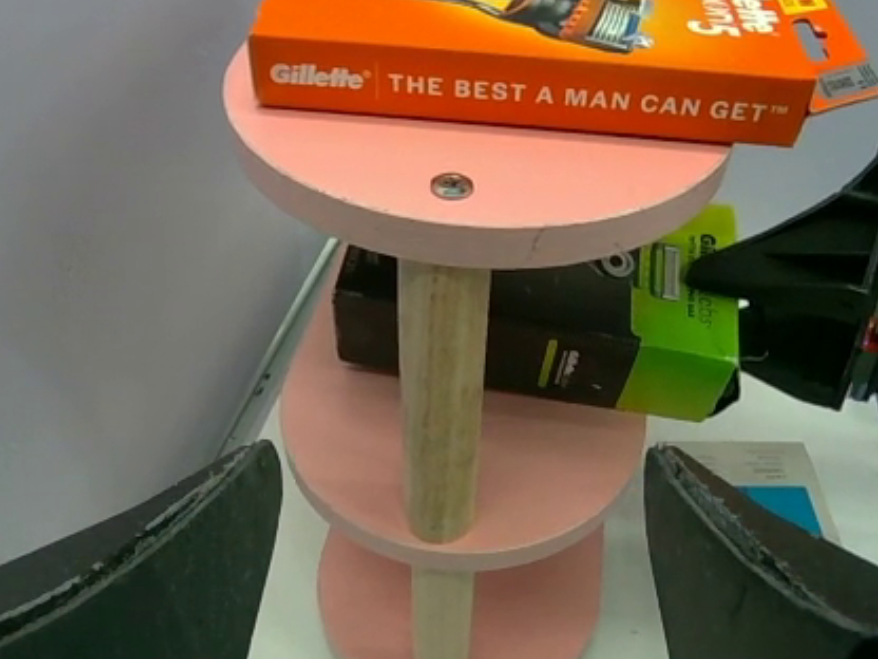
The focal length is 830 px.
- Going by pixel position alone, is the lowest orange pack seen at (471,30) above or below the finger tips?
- Above.
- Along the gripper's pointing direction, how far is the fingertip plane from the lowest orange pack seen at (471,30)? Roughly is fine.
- 162 mm.
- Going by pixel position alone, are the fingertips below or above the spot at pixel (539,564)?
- Above.
